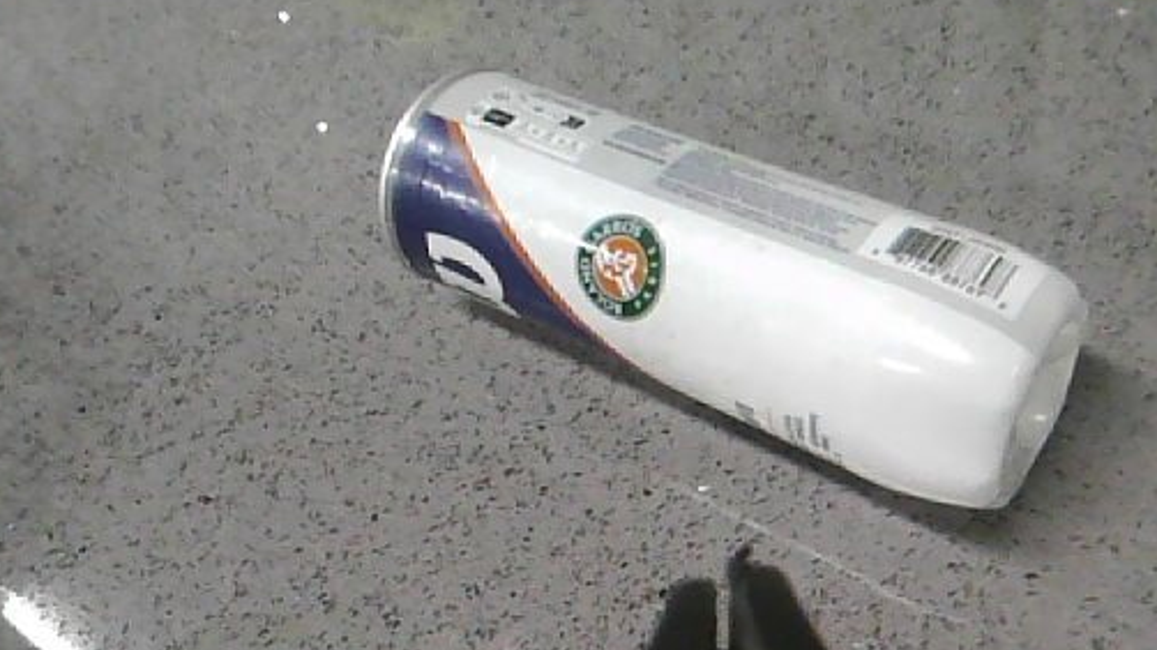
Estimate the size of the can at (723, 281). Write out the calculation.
Actual size ≈ 20.8 cm
Opposite edges: (385, 154), (1058, 407)
Apparent size = √((1058 - 385)² + (407 - 154)²) = 719 px
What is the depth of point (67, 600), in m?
0.34
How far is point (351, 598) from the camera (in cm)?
32.8
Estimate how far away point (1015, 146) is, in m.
0.39
